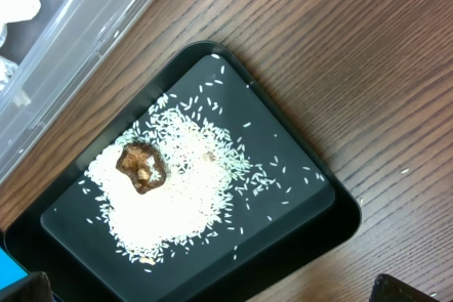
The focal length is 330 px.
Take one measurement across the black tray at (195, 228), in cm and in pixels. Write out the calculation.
True span: about 19.6 cm
Opposite edges: (101, 134), (258, 291)
Apparent span = sqrt((258 - 101)^2 + (291 - 134)^2) = 222 px
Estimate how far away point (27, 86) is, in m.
0.205
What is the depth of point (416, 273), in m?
0.303
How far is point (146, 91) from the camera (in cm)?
27.2
